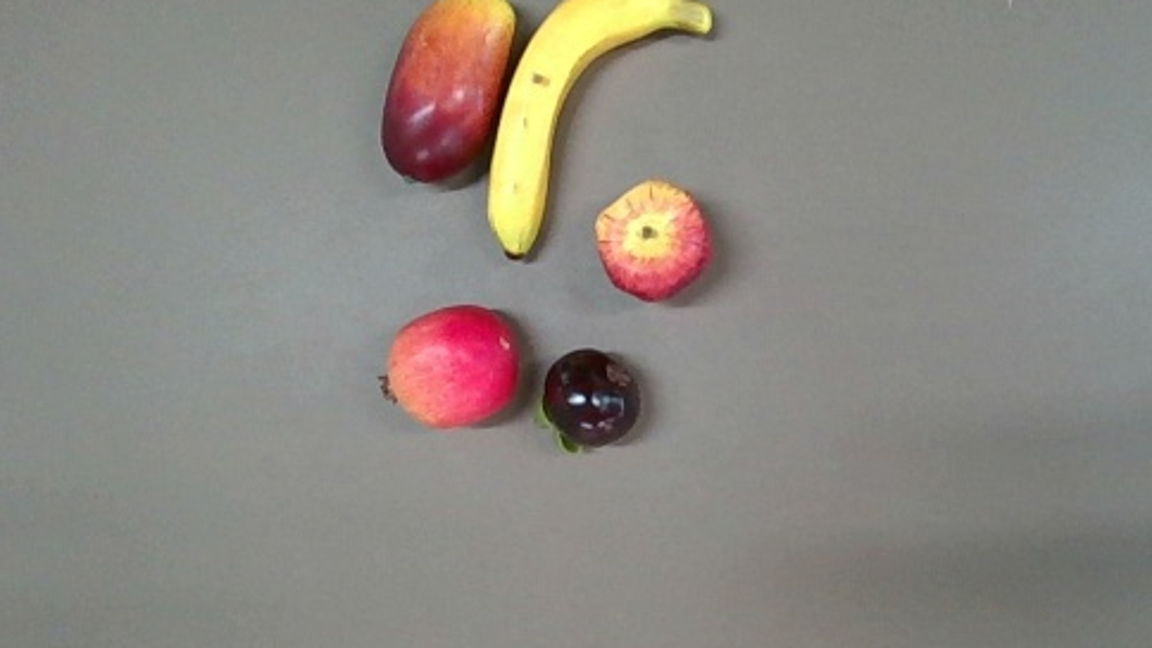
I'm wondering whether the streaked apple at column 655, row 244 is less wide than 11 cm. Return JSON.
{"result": true}
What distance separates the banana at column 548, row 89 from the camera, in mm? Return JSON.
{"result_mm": 550}
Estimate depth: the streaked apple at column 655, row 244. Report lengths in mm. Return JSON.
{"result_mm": 530}
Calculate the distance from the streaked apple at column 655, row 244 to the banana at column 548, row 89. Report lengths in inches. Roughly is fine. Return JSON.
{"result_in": 5}
